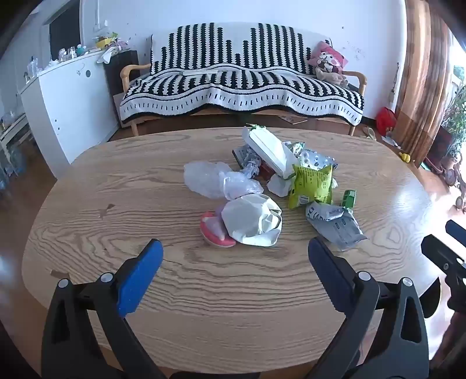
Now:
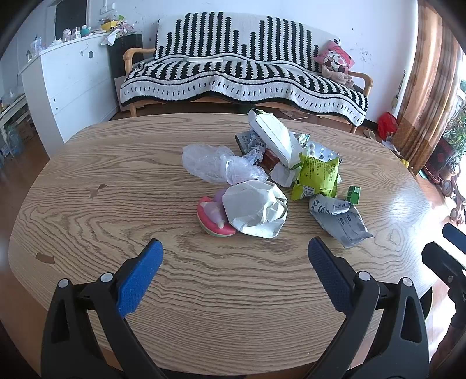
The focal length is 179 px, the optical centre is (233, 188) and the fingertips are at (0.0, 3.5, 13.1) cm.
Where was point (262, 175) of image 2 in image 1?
[258, 188]
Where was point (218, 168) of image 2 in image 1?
[217, 184]
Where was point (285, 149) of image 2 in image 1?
[279, 161]
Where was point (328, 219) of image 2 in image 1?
[324, 225]
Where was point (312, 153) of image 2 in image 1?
[306, 161]
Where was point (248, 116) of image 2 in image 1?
[243, 132]
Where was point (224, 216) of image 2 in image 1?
[224, 229]
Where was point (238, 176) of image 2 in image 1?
[236, 191]
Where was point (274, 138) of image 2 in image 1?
[268, 151]
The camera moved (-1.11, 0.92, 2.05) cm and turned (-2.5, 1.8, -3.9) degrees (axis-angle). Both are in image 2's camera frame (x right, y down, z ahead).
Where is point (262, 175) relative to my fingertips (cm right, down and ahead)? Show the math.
Match in image 1: (258, 188)
Lens distortion: small
Without the rotation = (258, 188) rotated by (2.5, -1.8, 3.9) degrees = (253, 182)
Disparity in x = 253 - 262 = -9 px, too small to triangulate
Depth by eye: about 23.8 cm
Right of the camera: about 3.9 cm
Down from the camera: about -1.9 cm
From the fingertips = (right, down, depth) - fingertips = (3.9, -1.9, 23.8) - (0.0, 3.5, 13.1) = (3.9, -5.4, 10.7) cm
Would the fingertips close on that exact spot? no
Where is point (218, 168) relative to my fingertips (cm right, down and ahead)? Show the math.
Match in image 1: (217, 184)
Lens distortion: small
Without the rotation = (217, 184) rotated by (2.5, -1.8, 3.9) degrees = (212, 175)
Disparity in y = 175 - 168 = 7 px, too small to triangulate
Depth by eye: about 24.3 cm
Right of the camera = (x - centre x) * depth / focal length = (218 - 233) * 24.3 / 179 = -2.0 cm
Down from the camera = (y - centre y) * depth / focal length = (168 - 188) * 24.3 / 179 = -2.7 cm
From the fingertips = (right, down, depth) - fingertips = (-2.0, -2.7, 24.3) - (0.0, 3.5, 13.1) = (-2.0, -6.2, 11.2) cm
Would the fingertips close on that exact spot? no
